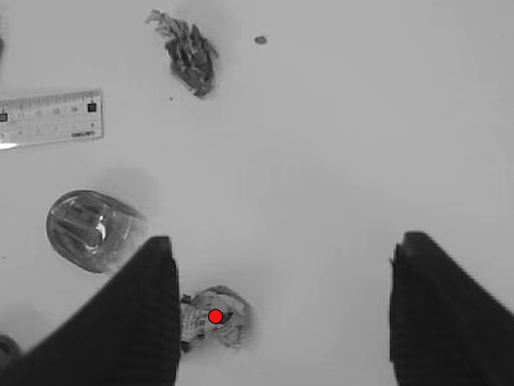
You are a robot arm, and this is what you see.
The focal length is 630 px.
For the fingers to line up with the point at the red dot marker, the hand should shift 28 mm to the left.
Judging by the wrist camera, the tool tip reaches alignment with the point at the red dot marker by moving down.
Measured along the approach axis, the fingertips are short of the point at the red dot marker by 128 mm.
